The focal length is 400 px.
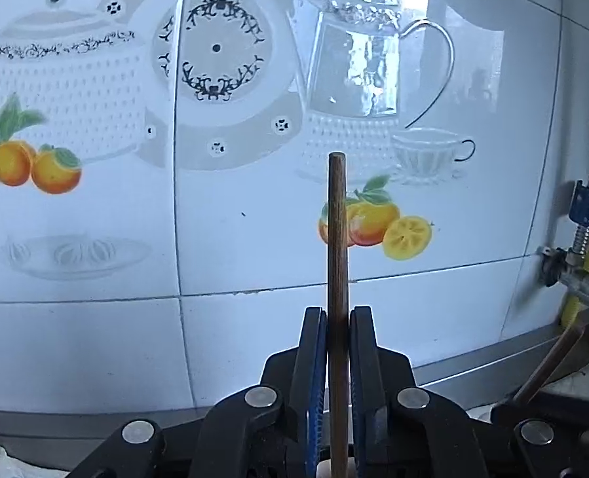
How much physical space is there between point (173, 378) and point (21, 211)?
0.557 ft

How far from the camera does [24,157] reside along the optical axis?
208mm

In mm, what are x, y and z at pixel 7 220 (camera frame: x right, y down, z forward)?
(-191, -8, 218)

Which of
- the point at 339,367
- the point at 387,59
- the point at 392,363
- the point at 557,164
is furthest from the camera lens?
the point at 557,164

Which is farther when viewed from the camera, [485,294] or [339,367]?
[485,294]

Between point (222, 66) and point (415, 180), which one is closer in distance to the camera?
point (222, 66)

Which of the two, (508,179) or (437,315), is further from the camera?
(437,315)

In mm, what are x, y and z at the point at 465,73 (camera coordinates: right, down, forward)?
(131, -129, 275)

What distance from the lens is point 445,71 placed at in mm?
270

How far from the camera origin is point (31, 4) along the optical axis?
174 mm

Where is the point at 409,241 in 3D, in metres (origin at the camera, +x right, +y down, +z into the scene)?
(0.092, 0.003, 0.317)

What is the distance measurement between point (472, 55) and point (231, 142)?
0.648ft

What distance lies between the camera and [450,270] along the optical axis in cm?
34.4

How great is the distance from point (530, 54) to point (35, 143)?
1.286 ft

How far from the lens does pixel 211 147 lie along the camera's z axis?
244 mm

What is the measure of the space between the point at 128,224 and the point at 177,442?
19.5 cm

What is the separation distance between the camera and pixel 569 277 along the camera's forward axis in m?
0.36

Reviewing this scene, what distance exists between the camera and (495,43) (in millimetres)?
272

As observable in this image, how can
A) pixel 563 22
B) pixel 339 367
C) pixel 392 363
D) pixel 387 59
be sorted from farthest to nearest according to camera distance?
pixel 563 22 → pixel 387 59 → pixel 339 367 → pixel 392 363

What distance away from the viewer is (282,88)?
0.796 ft

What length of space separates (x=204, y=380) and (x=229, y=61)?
0.24 metres

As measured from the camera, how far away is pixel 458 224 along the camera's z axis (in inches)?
12.90

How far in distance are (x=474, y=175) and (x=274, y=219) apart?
17.4cm
